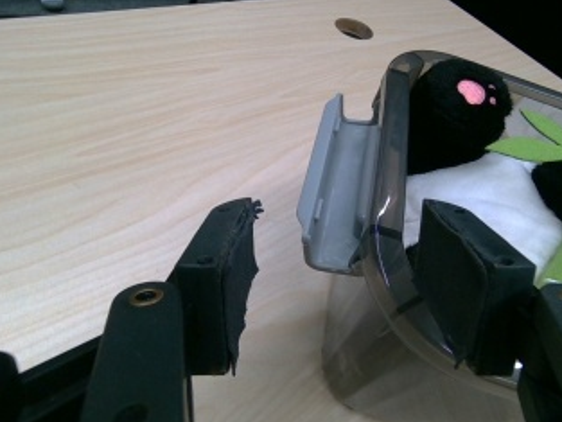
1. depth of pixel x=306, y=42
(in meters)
about 0.433 meters
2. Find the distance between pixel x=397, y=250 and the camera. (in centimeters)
about 12.9 centimeters
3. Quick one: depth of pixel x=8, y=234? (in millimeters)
about 230 millimeters
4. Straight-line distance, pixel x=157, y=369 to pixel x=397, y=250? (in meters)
about 0.094 meters
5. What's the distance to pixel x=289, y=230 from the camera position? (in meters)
about 0.269 meters
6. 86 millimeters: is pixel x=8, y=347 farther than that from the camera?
yes
